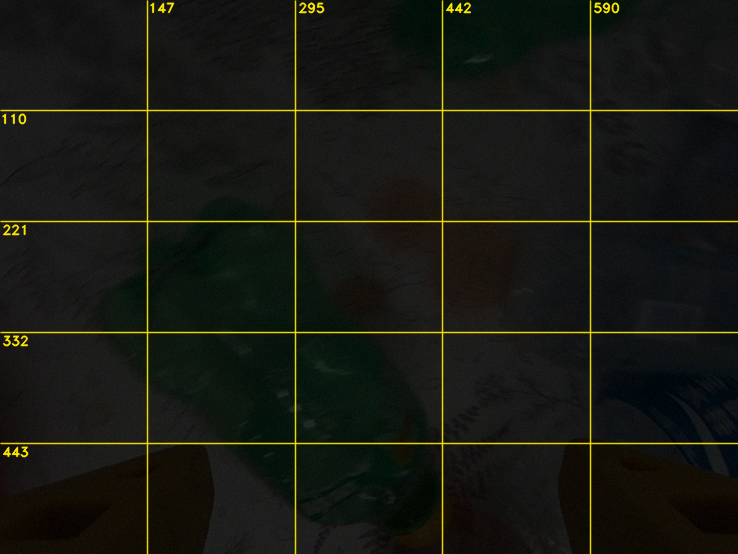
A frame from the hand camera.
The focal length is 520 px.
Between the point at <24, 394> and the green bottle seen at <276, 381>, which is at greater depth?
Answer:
the point at <24, 394>
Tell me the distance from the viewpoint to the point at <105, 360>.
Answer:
approximately 18.6 cm
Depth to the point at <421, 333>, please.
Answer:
approximately 22.7 cm
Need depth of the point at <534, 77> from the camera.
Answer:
approximately 21.9 cm
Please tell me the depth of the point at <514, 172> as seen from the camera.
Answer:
approximately 22.5 cm
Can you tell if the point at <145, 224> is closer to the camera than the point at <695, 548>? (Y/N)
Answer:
N
